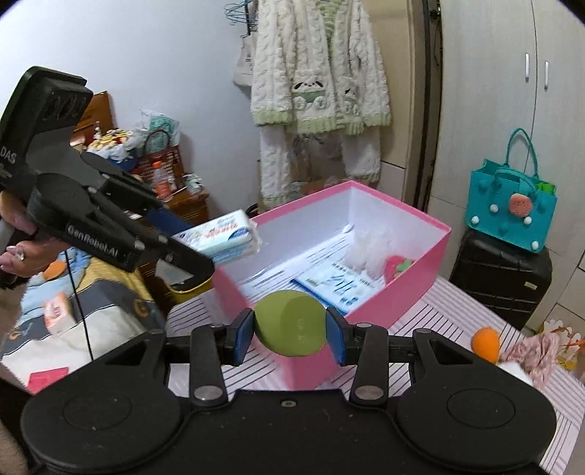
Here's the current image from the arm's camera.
I'm trying to tell which is farther from the camera, point x=374, y=282 or point x=323, y=47.
Point x=323, y=47.

I need to know which is nearer the camera, point x=316, y=221 or point x=78, y=111.
Point x=78, y=111.

Camera distance of point x=331, y=31, in inches?
28.9 inches.

Of point x=268, y=243 and point x=98, y=178, is the latter farther from the camera?
No.

Between point x=331, y=31 and point x=268, y=243, how far is it, in inches?
34.3 inches.

how far is it point x=316, y=221 to point x=98, y=178
(in inches)
13.8 inches.

Work out how far point x=374, y=282 is from point x=78, y=111. (in inches)
16.9 inches.

